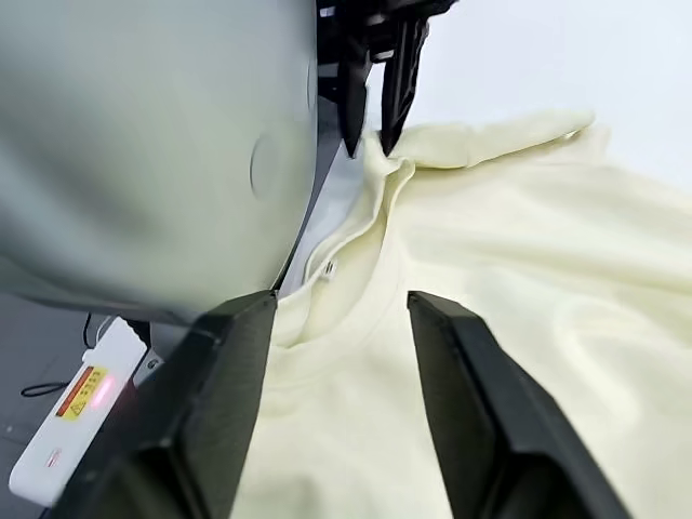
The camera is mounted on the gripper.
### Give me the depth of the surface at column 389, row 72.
Maybe 0.222 metres.

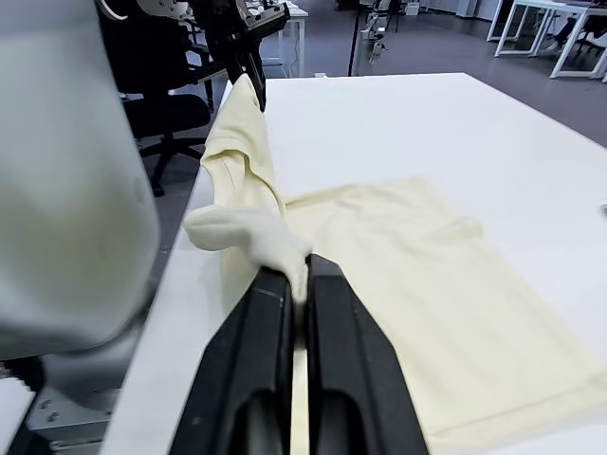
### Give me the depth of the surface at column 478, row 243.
Maybe 0.310 metres.

